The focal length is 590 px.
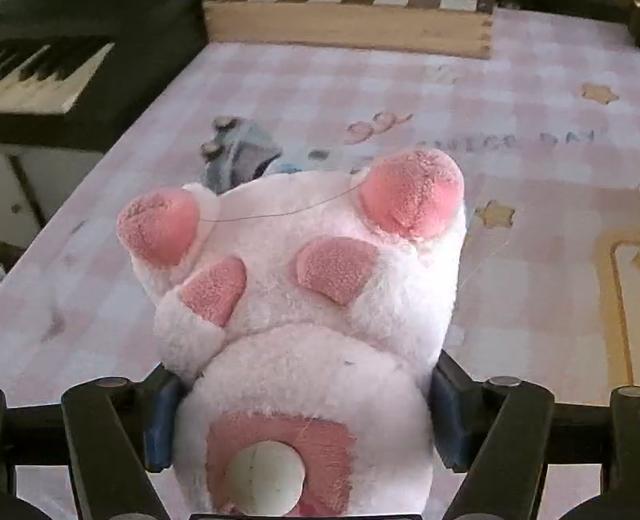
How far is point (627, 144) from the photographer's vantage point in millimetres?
408

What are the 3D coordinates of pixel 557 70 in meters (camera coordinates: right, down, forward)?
(0.220, -0.171, 0.495)

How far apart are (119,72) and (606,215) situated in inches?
16.78

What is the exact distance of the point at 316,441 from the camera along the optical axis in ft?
0.320

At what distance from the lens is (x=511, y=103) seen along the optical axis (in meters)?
0.456

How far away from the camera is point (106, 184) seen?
0.414 metres

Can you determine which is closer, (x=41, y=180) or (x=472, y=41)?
(x=472, y=41)

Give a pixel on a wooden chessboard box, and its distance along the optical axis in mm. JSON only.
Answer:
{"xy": [355, 5], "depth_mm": 511}

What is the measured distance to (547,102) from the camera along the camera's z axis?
1.490 ft

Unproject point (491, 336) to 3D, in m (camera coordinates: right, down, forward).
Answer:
(0.089, 0.040, 0.298)

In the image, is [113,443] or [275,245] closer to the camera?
[113,443]

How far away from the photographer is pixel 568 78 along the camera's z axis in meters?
0.485

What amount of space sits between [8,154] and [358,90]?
34.81 inches

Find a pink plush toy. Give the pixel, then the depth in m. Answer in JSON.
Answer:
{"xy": [307, 299], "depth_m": 0.108}

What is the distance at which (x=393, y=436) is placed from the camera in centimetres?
10.0

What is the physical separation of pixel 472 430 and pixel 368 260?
0.117ft

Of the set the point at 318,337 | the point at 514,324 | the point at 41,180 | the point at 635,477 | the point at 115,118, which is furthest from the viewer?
the point at 41,180

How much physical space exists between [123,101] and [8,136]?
0.465 ft

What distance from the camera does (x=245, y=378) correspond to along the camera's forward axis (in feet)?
0.337
